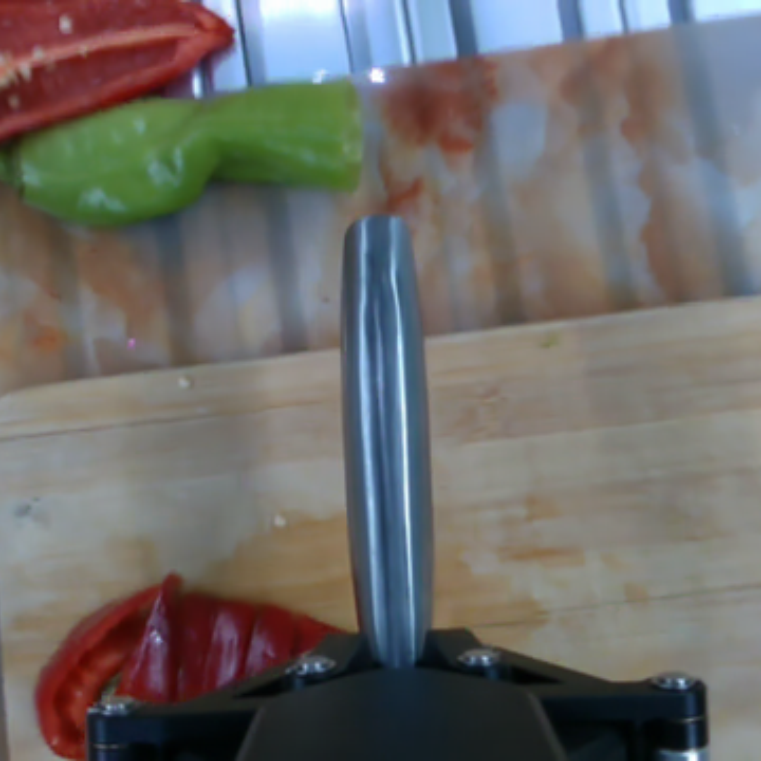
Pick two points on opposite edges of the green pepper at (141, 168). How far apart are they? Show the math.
Physical size ≈ 4.0 cm
Edge pixels: (131, 104), (149, 219)
Apparent size = √((149 − 131)² + (219 − 104)²) = 116 px
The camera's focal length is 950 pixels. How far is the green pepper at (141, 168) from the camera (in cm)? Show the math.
Distance = focal length × physical size / apparent size = 950 × 4.0 / 116 = 32.8 cm
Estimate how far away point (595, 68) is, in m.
0.354
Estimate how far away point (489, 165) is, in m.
0.351
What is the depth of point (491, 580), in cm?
31.6
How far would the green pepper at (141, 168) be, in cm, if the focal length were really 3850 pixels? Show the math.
Distance = focal length × physical size / apparent size = 3850 × 4.0 / 116 = 132.8 cm
